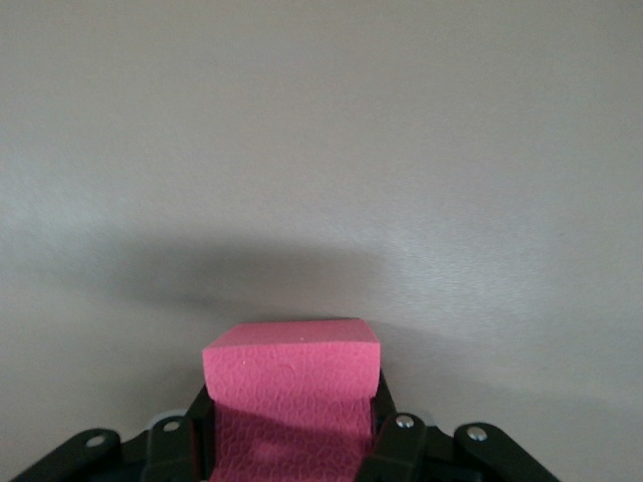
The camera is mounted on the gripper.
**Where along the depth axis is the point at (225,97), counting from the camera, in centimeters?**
19.7 cm

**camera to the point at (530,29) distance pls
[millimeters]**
193 mm

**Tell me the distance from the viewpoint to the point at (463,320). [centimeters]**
18.5 cm

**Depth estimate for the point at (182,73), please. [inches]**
7.8 in

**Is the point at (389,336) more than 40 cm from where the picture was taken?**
nope

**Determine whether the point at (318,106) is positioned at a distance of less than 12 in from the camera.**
yep

